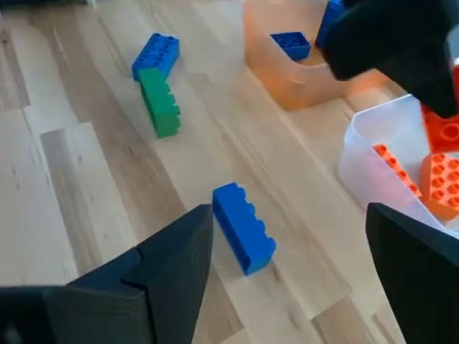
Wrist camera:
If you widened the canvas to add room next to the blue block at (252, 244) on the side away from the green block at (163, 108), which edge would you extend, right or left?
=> right
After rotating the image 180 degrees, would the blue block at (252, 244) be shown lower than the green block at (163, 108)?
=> no
